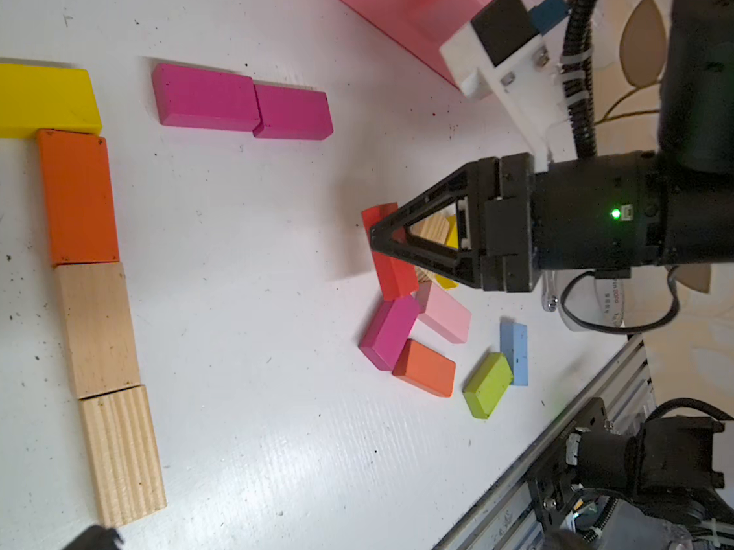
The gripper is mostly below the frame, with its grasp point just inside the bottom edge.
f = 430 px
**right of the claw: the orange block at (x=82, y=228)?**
no

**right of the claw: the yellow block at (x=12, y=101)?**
no

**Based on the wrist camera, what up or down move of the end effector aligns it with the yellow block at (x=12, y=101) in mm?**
up by 76 millimetres

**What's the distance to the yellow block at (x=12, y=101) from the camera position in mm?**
198 millimetres

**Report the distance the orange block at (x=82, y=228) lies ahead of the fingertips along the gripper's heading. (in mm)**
140 millimetres

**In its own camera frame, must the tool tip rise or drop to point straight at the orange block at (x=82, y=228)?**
up

